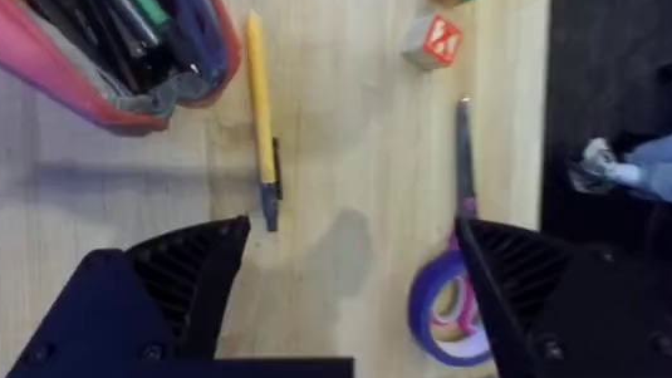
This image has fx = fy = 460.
1. quick q: the spot at [63, 92] under 80 millimeters from the cam? Format: JSON
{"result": false}
2. For this image, determine the depth of the spot at [92, 40]. (in millimetres) Roughly is fine. Format: JSON
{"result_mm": 244}
3. Give me the range from the camera to the spot at [540, 23]. (in millimetres) Roughly is fine. Format: JSON
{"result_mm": 424}
4. Work out how much farther the spot at [452, 73] lies from the camera than the spot at [10, 342] does. (in millimetres) Roughly is fine. Format: JSON
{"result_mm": 116}
5. Give me the depth of the spot at [70, 212]. (in millimetres) Roughly is fine. Format: JSON
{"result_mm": 275}
